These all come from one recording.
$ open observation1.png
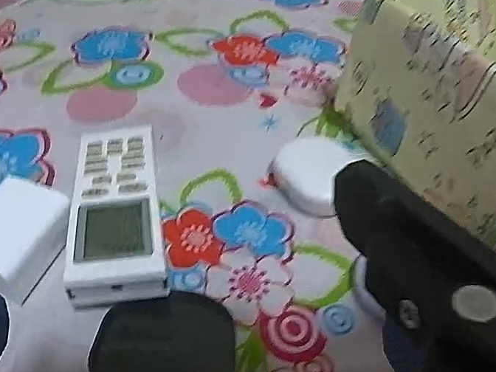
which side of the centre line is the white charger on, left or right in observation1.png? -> Left
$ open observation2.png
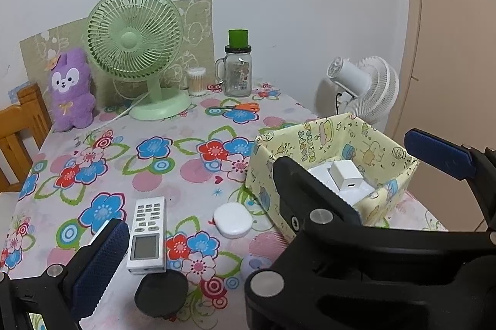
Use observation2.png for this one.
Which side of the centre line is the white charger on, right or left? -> Right
